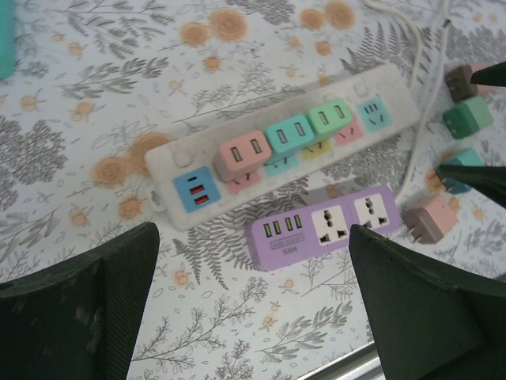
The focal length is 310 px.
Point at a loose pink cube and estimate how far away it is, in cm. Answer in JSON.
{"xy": [430, 222], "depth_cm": 33.7}
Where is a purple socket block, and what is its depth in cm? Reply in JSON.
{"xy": [333, 226], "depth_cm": 30.5}
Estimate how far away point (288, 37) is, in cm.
36.5
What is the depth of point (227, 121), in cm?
29.7
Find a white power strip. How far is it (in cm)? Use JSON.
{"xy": [399, 91], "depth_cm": 35.2}
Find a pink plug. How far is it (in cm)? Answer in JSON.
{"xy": [243, 153], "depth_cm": 24.7}
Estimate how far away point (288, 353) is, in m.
0.304
